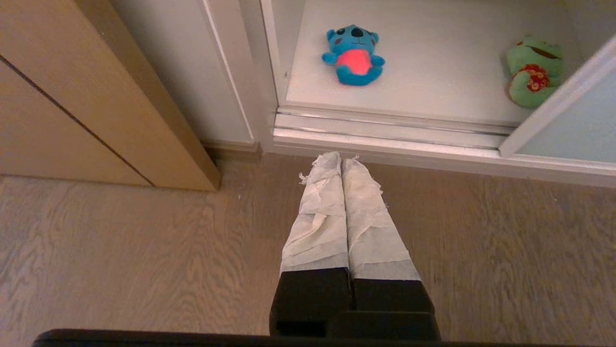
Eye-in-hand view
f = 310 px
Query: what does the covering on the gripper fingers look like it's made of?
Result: whitish paper-like tape
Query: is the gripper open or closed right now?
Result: closed
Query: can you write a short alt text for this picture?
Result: a gripper with taped fingers points toward a white cabinet holding a blue plush toy and a green one.
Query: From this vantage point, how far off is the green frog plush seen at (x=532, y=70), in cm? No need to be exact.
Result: 73
